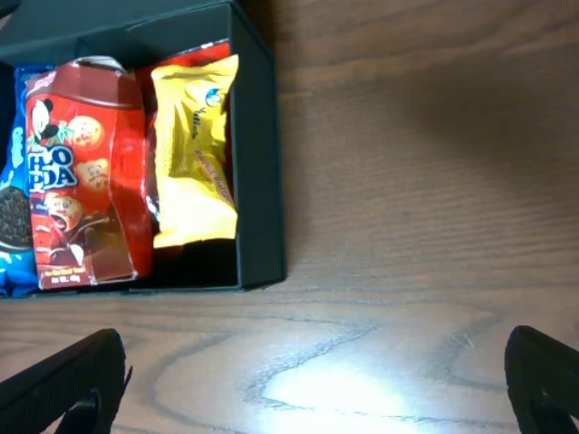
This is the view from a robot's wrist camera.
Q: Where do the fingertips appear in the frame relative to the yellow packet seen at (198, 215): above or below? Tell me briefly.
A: In the frame, the fingertips are below the yellow packet seen at (198, 215).
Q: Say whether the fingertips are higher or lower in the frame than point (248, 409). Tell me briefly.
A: In the frame, the fingertips appear higher than point (248, 409).
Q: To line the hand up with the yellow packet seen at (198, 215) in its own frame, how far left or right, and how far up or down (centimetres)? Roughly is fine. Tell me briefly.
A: You'd move 6 centimetres left and 2 centimetres down.
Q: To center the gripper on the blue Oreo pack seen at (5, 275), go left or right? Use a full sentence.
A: Compared with the jaws, the blue Oreo pack seen at (5, 275) is off to the left.
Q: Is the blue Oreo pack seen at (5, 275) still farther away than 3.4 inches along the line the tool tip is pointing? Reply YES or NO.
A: YES
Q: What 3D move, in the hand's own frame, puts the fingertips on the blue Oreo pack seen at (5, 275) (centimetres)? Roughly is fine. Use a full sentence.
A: It's 20 centimetres left, 7 centimetres down and 14 centimetres forward in the gripper's frame.
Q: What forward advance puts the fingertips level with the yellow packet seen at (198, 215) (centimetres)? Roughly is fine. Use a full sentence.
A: Along the tool axis, the yellow packet seen at (198, 215) sits beyond the tool tip by 13 centimetres.
